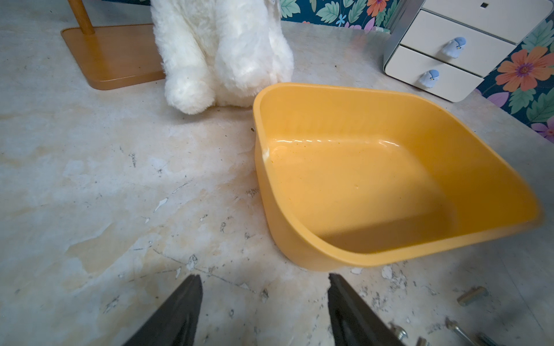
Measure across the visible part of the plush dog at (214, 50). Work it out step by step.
Actual size ≈ 12.2 cm
Edge pixels: (162, 58), (285, 40)
Apparent size = √((285 − 162)² + (58 − 40)²) = 124 px
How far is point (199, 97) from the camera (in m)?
0.184
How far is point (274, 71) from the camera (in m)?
0.182
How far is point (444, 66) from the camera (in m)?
0.382
